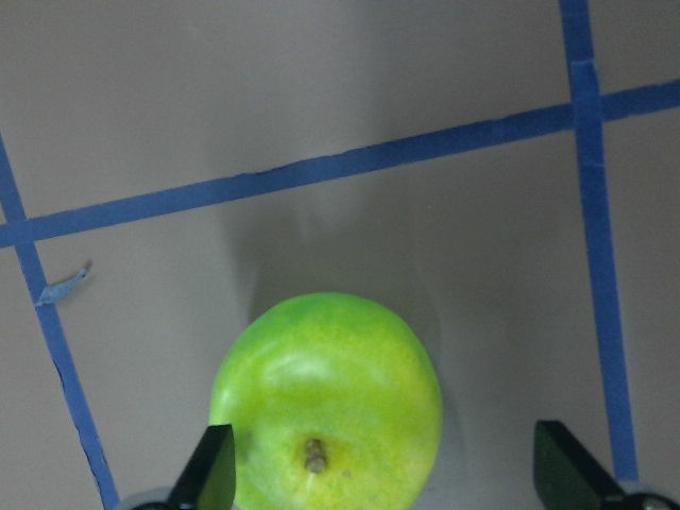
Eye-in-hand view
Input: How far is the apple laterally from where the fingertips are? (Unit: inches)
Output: 0.7 in left.
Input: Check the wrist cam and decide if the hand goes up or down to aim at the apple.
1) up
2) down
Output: 1)
